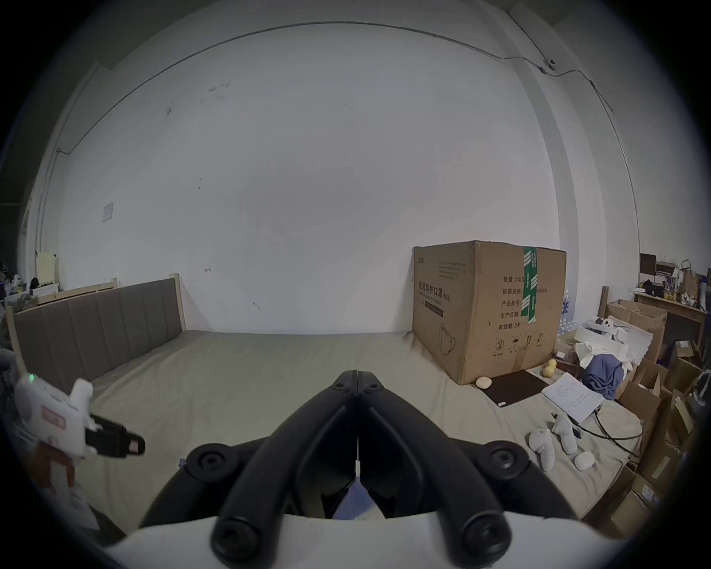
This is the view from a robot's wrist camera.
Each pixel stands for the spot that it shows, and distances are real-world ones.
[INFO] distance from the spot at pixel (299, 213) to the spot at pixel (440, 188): 0.859 m.
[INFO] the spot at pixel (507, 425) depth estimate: 0.388 m.
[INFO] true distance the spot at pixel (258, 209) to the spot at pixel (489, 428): 1.420 m.
